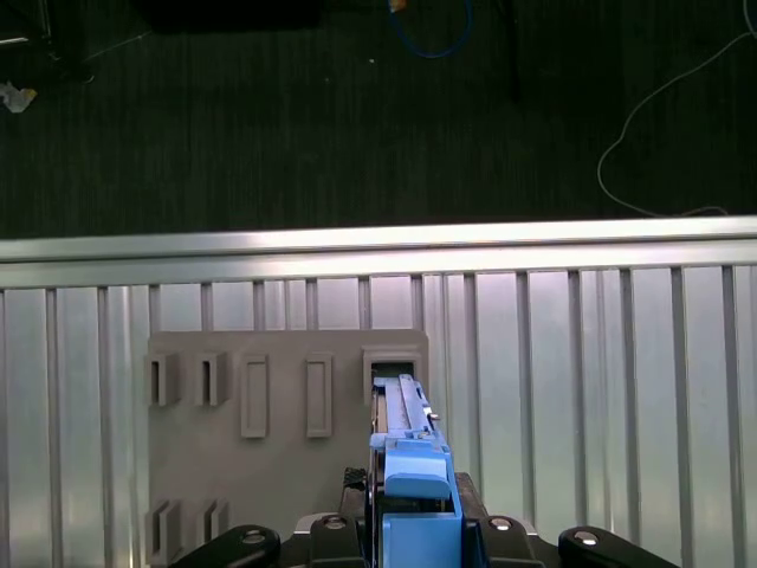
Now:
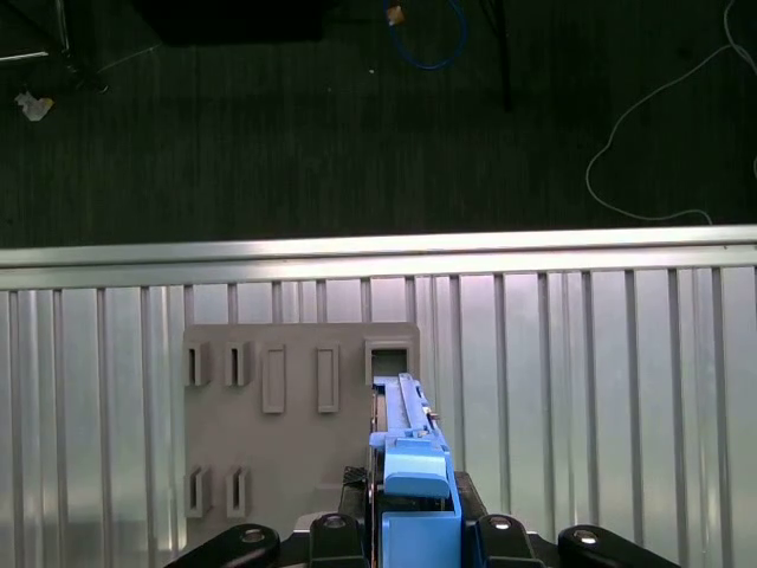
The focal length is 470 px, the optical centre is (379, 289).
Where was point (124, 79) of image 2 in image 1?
[111, 69]
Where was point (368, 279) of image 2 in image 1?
[367, 278]
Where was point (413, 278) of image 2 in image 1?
[420, 277]
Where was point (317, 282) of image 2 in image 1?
[307, 281]
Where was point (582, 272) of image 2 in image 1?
[620, 270]
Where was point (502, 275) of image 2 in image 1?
[525, 273]
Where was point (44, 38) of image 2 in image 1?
[22, 22]
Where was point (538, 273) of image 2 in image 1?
[569, 271]
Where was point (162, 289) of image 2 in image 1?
[123, 289]
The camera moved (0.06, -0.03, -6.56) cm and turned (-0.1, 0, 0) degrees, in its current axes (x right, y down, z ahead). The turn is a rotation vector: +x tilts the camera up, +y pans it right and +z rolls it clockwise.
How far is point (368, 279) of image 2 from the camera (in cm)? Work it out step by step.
In image 1: (367, 278)
Lens distortion: small
With the camera's turn undone = (367, 278) rotated by (0.1, 0, 0) degrees = (367, 277)
Disparity in y = 277 − 279 = -2 px, too small to triangulate
Depth by eye ≈ 42.0 cm
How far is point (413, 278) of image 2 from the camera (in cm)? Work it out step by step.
In image 1: (420, 277)
Lens distortion: small
With the camera's turn undone = (420, 277) rotated by (0.1, 0, 0) degrees = (420, 276)
Disparity in x = 420 − 413 = 7 px, too small to triangulate
Depth by eye ≈ 42.1 cm
